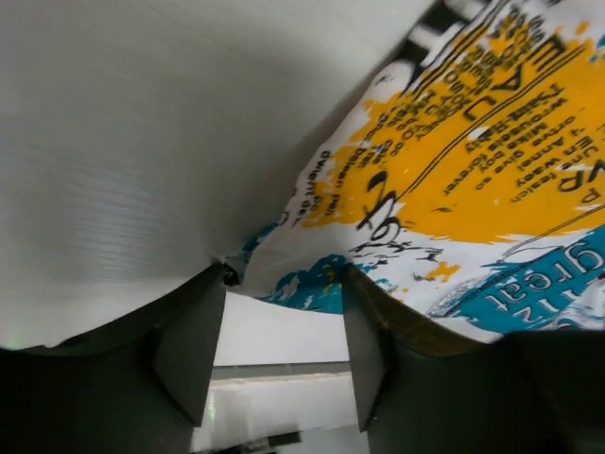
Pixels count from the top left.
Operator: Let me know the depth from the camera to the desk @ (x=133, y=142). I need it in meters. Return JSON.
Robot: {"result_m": 0.096}
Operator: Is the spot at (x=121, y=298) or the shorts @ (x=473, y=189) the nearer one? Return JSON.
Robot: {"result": "shorts @ (x=473, y=189)"}
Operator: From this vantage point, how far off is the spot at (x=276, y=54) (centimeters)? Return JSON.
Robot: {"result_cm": 8.3}
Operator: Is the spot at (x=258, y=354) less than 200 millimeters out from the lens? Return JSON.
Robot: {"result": false}
